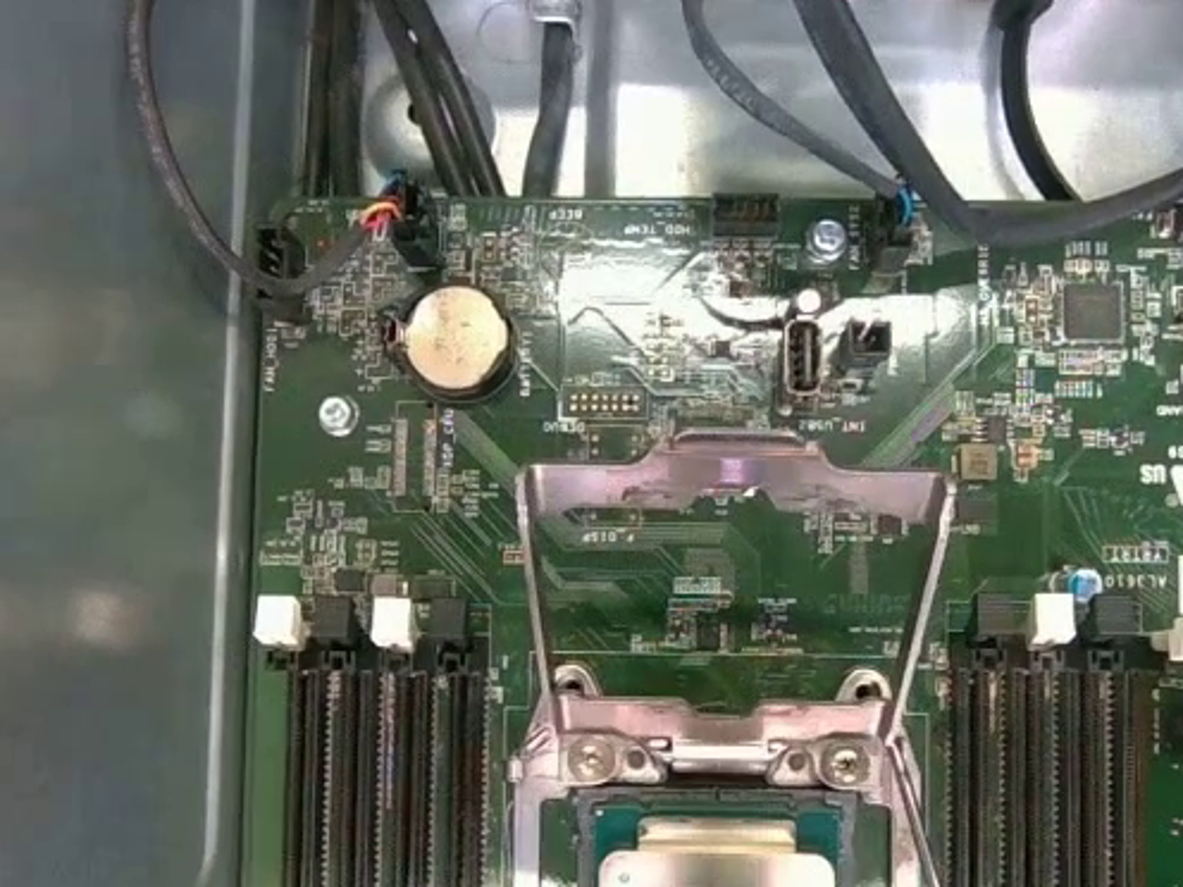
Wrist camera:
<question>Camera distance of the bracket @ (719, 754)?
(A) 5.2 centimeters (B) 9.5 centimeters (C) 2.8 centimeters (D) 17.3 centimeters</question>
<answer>D</answer>
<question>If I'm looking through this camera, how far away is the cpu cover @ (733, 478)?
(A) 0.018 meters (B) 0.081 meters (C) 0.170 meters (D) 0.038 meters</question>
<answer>C</answer>
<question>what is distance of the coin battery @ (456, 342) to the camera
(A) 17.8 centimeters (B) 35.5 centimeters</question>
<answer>A</answer>
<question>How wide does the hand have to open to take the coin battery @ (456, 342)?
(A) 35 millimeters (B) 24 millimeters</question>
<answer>B</answer>
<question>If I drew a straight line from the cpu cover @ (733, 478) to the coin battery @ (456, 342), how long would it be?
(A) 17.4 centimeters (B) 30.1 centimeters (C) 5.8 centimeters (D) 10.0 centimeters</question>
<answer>C</answer>
